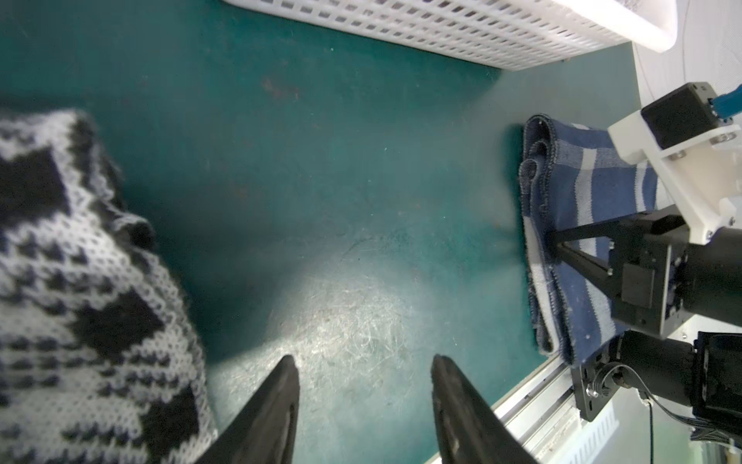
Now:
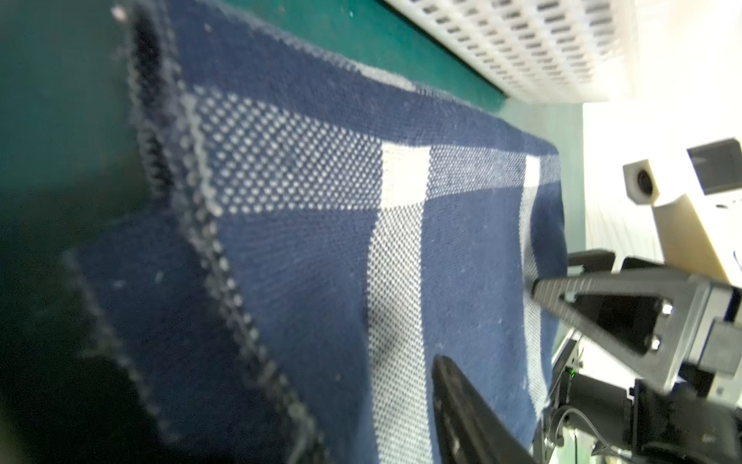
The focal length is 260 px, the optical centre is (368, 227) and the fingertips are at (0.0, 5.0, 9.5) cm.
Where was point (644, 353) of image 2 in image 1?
[607, 277]
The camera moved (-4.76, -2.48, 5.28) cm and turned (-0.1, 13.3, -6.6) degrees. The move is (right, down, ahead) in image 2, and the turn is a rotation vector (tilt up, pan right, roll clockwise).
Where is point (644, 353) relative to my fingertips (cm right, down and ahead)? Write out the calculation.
Match in image 1: (607, 277)
Lens distortion: small
Corrected for the turn = (607, 277) rotated by (0.1, -13.3, 6.6) degrees = (508, 289)
Disparity in x = 508 - 644 = -136 px
Pixels from centre = 508 - 368 = 140 px
Depth = (focal length * move right - pixels from centre * move ahead) / disparity = (260 * (-4.76) - 140 * 5.28) / (-136) = (-1237.6 - 739.2) / (-136) = -1976.8 / (-136) = 14.5 cm
Right of the camera: about 15.5 cm
Down from the camera: about 6.7 cm
From the fingertips = (right, down, depth) - fingertips = (15.5, 6.7, 14.5) - (0.0, 5.0, 9.5) = (15.5, 1.7, 5.0) cm
Between the fingers? no
